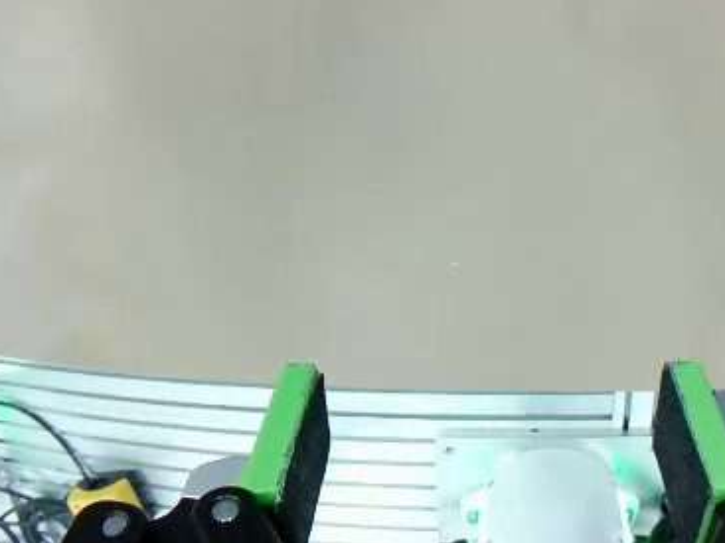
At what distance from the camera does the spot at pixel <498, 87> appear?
Around 46.8 centimetres.
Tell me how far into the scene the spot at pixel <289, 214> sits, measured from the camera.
Around 52.5 centimetres.
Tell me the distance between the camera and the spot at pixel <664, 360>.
Around 51.0 centimetres.
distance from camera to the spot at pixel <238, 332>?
Around 56.7 centimetres.
